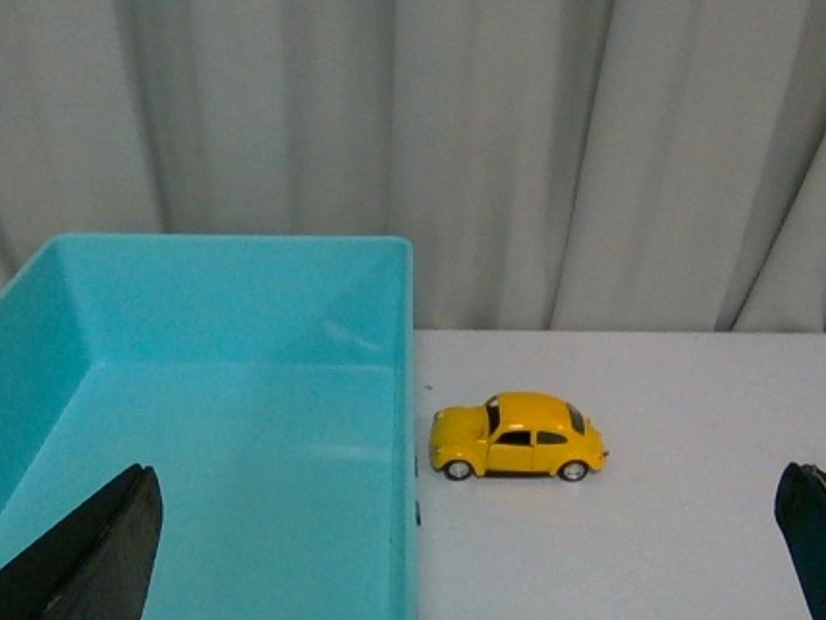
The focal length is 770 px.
[request] What is the fingertip distance to the toy located at (525, 433)? [cm]
[reply] around 36.0 cm
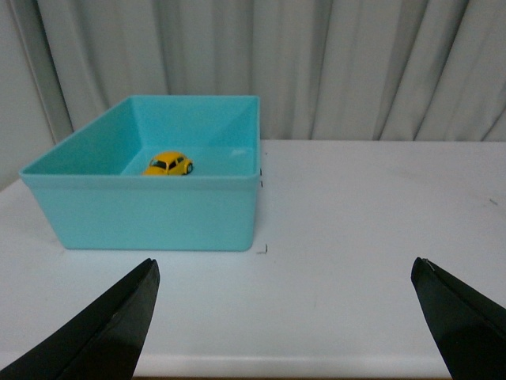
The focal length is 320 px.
[request] What is the fingertip distance to the toy located at (168, 162)? [cm]
[reply] around 43.9 cm
